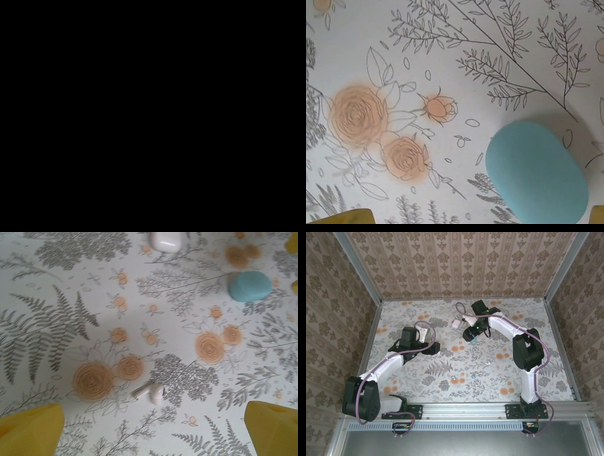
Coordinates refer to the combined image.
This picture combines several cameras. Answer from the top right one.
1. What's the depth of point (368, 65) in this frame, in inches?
7.2 inches.
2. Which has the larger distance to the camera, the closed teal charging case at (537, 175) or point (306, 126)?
Point (306, 126).
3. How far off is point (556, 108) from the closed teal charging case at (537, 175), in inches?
1.7 inches.
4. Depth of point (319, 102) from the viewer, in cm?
19.4 centimetres.
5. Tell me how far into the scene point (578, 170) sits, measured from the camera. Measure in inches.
5.3 inches.
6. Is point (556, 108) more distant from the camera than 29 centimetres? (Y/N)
N.
